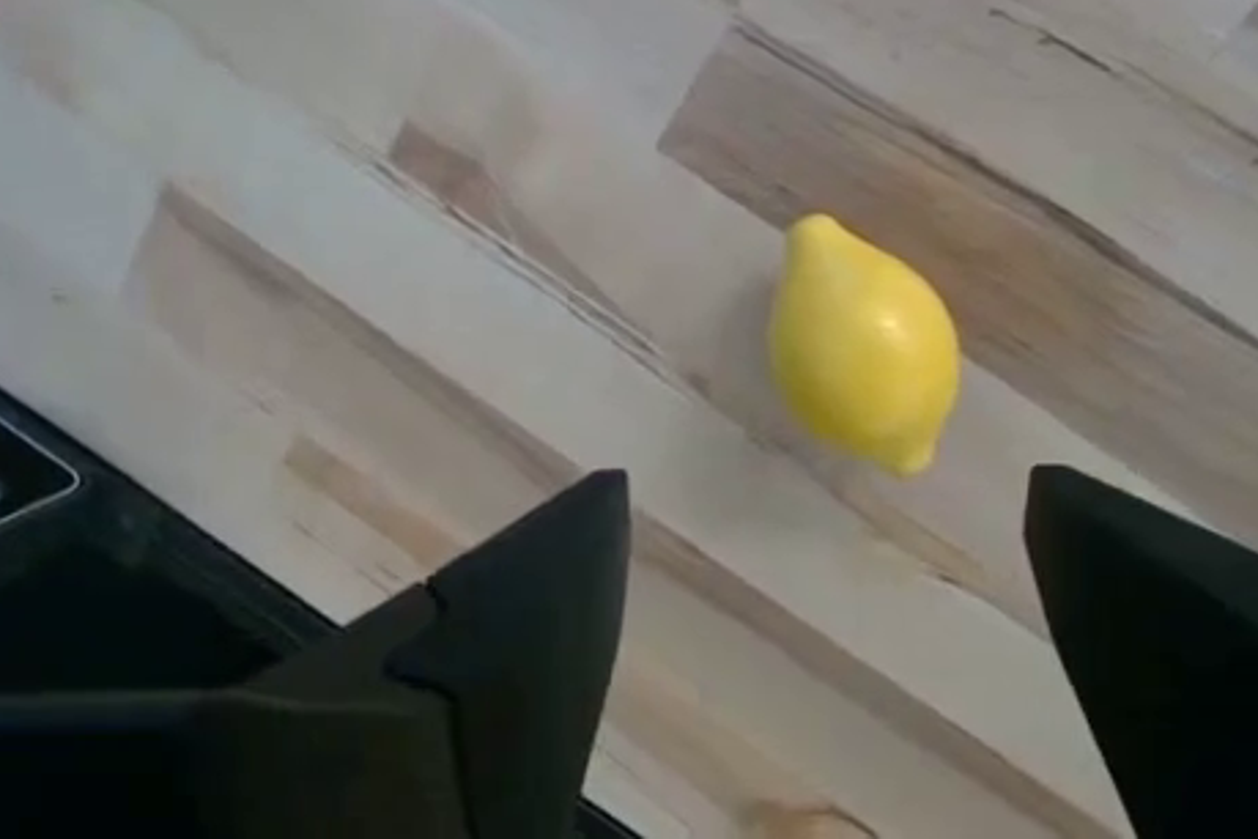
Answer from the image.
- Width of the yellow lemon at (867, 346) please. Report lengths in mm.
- roughly 47 mm
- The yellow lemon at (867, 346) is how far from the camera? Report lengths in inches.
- roughly 7.9 in
